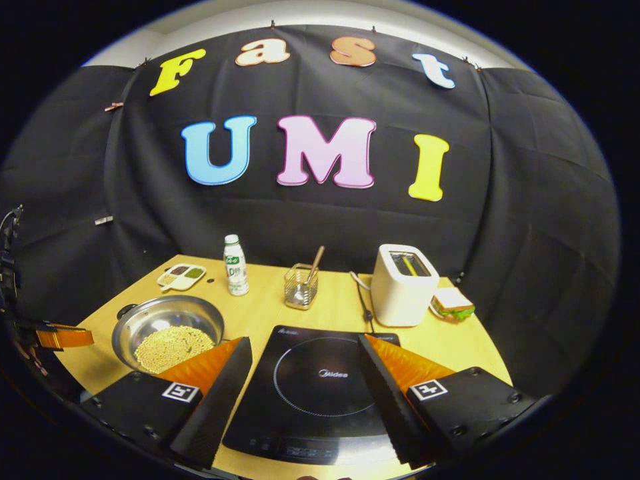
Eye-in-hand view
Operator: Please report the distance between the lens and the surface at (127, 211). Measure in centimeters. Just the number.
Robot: 72.7
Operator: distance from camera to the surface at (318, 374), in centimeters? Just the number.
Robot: 30.0
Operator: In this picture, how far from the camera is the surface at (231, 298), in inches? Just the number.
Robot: 23.1
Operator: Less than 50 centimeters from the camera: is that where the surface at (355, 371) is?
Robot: yes
